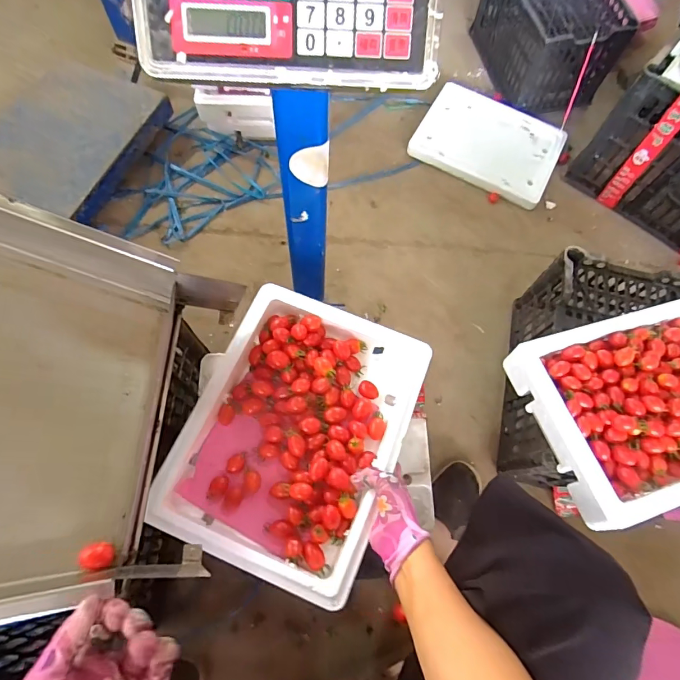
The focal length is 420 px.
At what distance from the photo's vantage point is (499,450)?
834 millimetres

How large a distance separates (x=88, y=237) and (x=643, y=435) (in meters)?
0.744

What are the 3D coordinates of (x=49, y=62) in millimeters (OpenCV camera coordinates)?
(-816, -780, 1193)

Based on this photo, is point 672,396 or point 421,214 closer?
point 672,396

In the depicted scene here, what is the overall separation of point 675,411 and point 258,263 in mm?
809

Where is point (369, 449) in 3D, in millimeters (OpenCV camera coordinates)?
(41, 151, 584)

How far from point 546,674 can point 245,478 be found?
1.208ft

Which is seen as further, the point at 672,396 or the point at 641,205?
the point at 641,205

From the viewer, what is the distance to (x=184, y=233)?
38.18 inches

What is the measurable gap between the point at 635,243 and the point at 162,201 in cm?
112.0

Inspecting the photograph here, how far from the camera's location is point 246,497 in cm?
55.3

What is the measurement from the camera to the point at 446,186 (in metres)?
1.050

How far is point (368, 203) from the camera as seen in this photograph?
1.008 meters

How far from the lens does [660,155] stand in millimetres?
877

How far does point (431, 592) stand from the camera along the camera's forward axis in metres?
0.425

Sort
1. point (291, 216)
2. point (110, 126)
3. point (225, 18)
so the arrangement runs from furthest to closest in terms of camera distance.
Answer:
point (110, 126), point (291, 216), point (225, 18)

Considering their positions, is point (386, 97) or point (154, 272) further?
point (386, 97)

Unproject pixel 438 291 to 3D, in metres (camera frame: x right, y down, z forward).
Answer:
(0.222, -0.109, 0.955)

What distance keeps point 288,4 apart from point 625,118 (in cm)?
84.8

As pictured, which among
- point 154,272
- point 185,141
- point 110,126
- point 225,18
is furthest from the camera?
point 185,141

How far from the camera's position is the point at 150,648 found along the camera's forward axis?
12.23 inches

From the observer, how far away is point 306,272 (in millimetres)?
700

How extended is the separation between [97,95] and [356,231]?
67.5cm
